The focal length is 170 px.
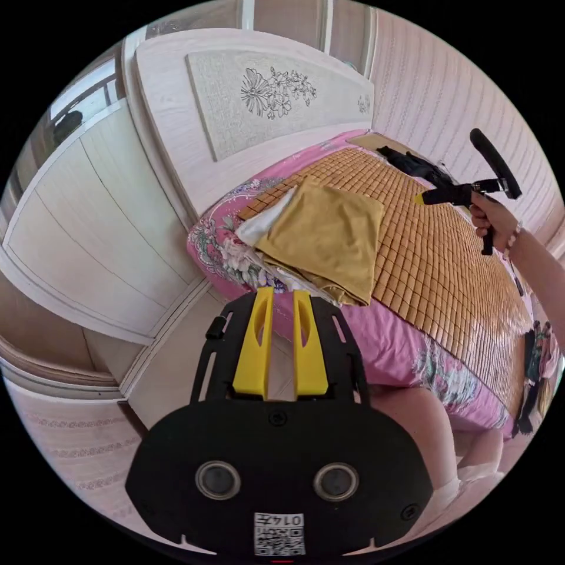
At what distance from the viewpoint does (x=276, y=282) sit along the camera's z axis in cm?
37.5

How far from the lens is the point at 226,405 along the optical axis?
4.8 cm

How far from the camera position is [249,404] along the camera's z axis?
4.9cm

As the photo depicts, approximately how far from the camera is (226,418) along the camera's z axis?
0.144 feet

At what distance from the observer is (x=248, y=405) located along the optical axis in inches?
1.92
